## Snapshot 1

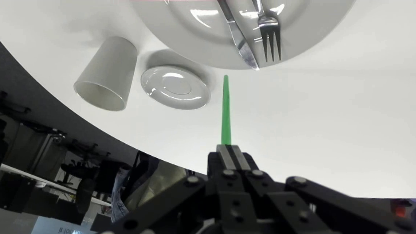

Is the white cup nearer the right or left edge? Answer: left
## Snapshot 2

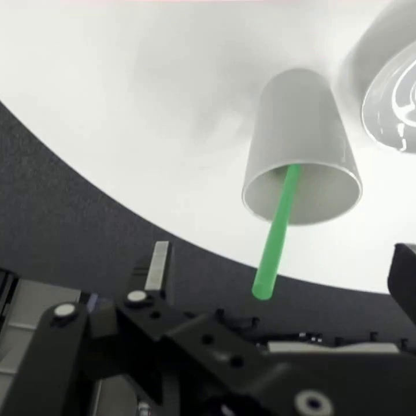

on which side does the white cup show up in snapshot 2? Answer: right
